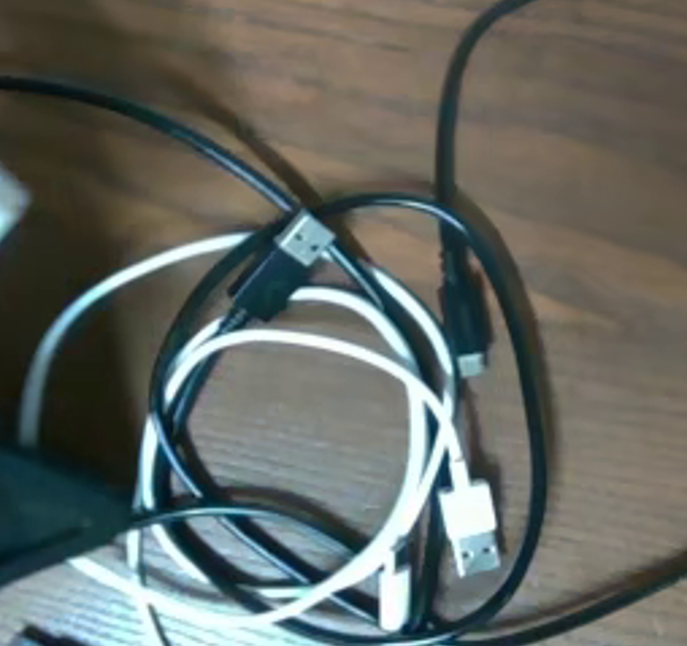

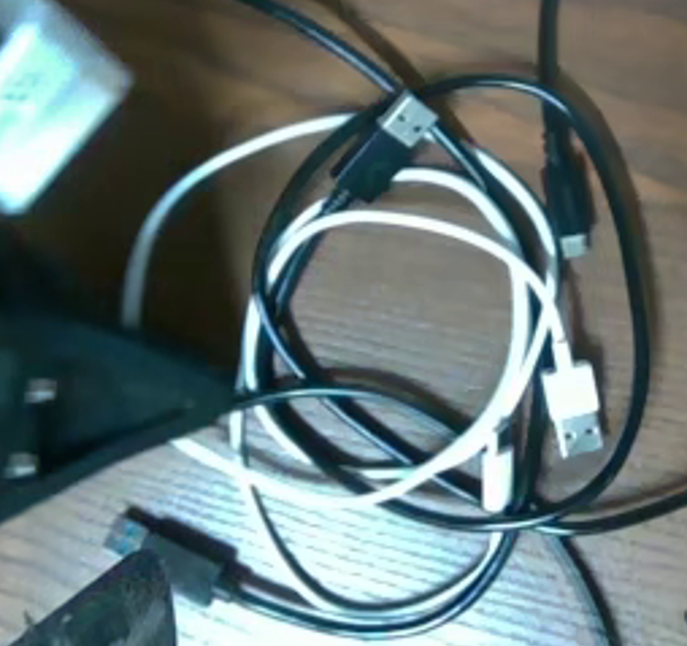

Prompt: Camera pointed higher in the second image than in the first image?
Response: no

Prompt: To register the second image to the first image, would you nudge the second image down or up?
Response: down

